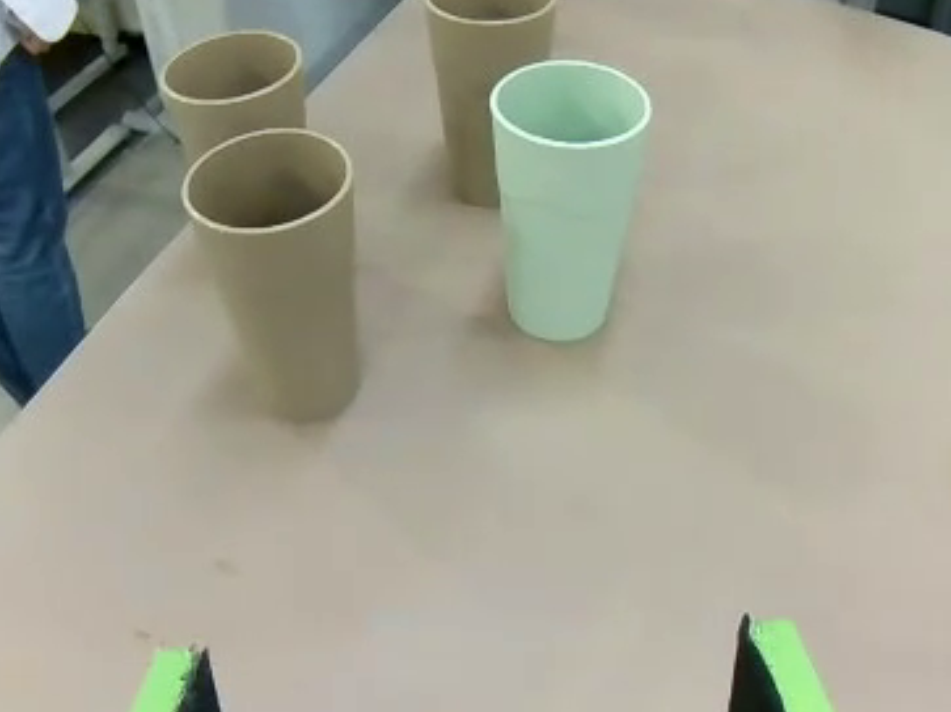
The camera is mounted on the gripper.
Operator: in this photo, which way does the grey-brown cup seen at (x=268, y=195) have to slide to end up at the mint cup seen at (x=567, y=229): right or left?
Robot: Right
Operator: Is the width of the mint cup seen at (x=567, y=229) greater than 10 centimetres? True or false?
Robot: False
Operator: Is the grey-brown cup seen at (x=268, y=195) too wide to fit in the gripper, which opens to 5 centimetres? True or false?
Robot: True
